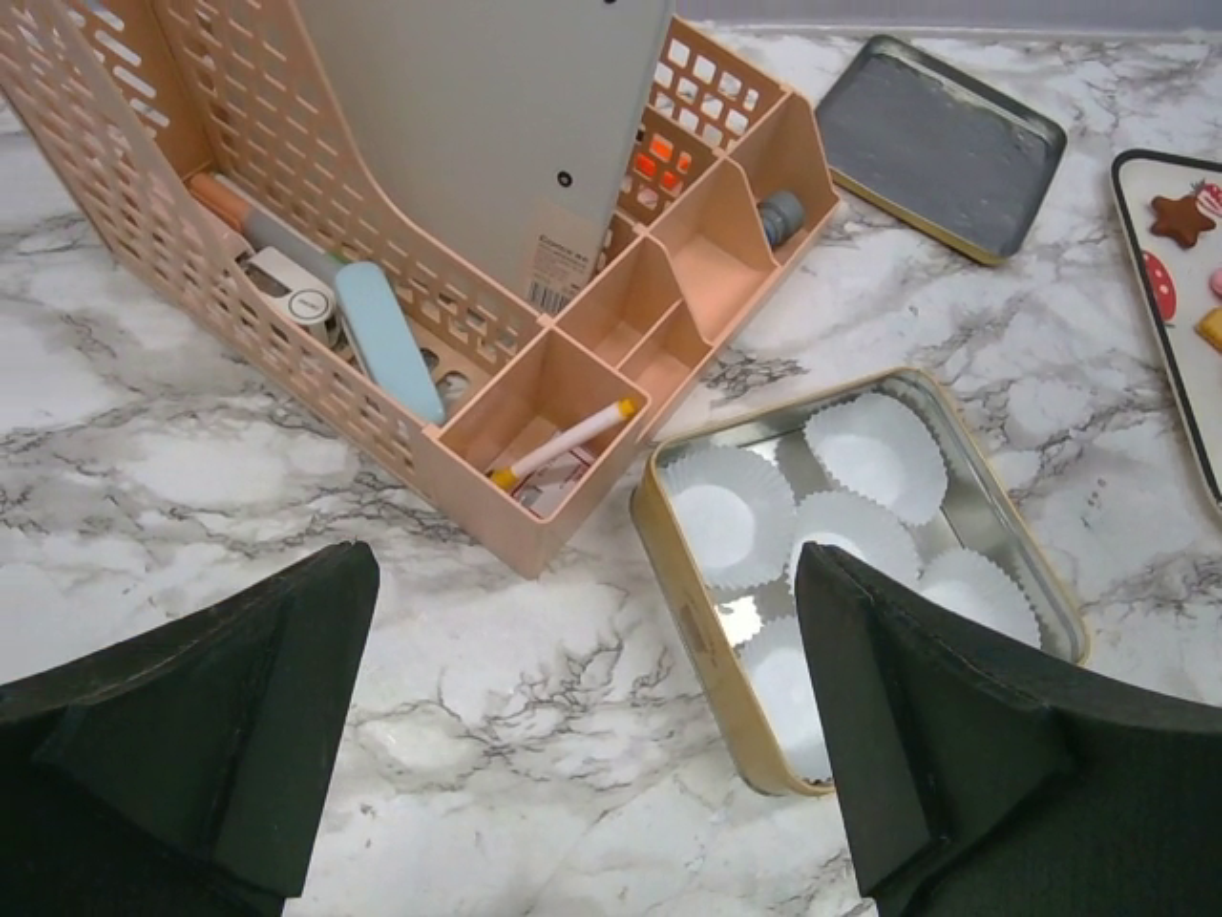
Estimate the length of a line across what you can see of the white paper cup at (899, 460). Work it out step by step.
Real size ≈ 8.5 cm
Edges: (819, 413), (946, 488)
Size in the image = √((946 − 819)² + (488 − 413)²) = 147 px
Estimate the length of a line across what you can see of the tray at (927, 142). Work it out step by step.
Real size ≈ 18.9 cm
Edges: (829, 91), (1040, 204)
Size in the image = √((1040 − 829)² + (204 − 91)²) = 239 px
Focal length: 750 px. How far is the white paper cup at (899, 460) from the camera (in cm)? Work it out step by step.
Distance from the camera = focal length × real size / size in the image = 750 × 8.5 / 147 = 43.4 cm
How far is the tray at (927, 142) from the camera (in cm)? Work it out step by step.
Distance from the camera = focal length × real size / size in the image = 750 × 18.9 / 239 = 59.3 cm
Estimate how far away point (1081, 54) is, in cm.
68.9
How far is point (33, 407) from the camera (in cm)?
39.2
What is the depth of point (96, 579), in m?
0.36
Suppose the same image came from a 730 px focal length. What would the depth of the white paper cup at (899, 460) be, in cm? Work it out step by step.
Distance from the camera = focal length × real size / size in the image = 730 × 8.5 / 147 = 42.2 cm
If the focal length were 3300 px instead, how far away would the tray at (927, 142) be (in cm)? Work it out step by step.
Distance from the camera = focal length × real size / size in the image = 3300 × 18.9 / 239 = 261.0 cm
